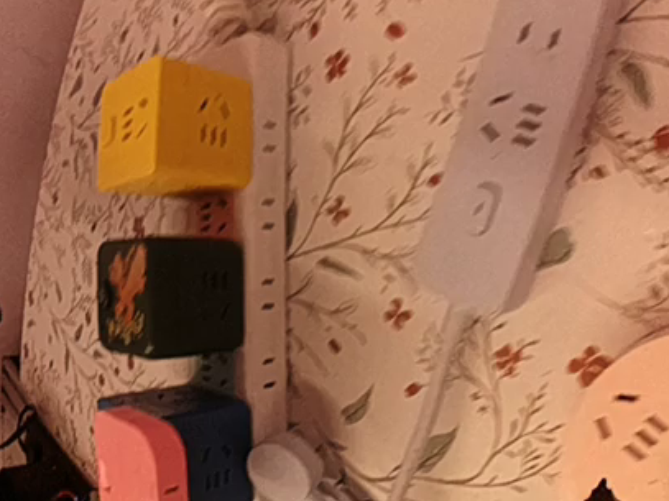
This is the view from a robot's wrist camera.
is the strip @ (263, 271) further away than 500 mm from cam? No
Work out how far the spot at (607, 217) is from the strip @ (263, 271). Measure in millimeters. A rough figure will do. 170 mm
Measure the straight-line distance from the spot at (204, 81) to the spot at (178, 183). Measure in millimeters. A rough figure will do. 52 mm
